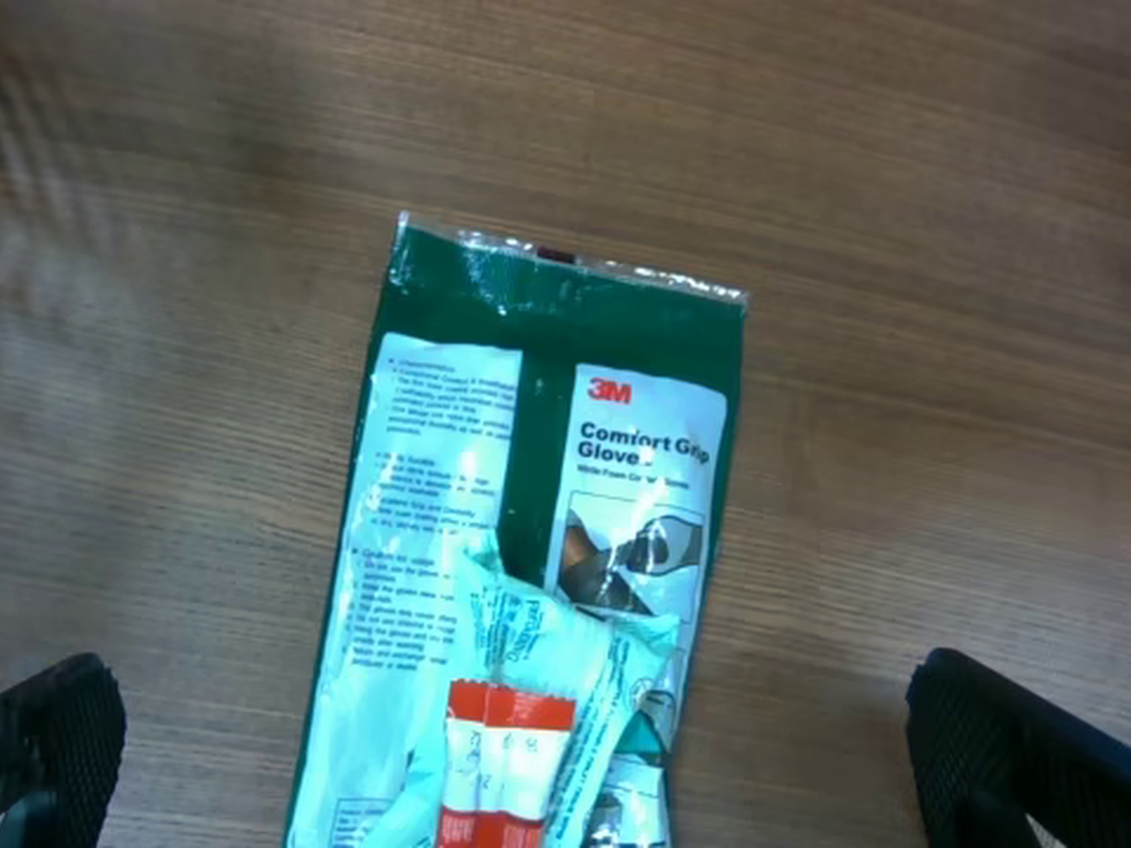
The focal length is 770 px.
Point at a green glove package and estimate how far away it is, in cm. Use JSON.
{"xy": [552, 387], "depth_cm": 27.4}
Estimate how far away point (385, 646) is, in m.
0.25
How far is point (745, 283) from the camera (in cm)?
30.7
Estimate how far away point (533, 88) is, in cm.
30.8
